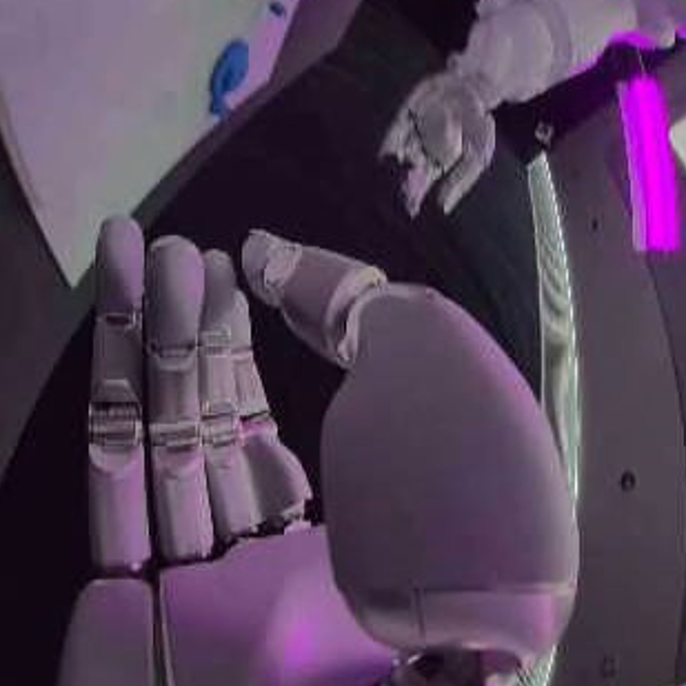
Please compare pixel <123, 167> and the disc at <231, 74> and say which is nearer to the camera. pixel <123, 167>
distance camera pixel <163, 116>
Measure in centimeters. 21.5
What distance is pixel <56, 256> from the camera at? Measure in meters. 0.170
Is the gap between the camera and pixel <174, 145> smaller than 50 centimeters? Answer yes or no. yes
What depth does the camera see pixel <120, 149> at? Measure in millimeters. 185
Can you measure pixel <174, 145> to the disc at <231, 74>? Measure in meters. 0.090
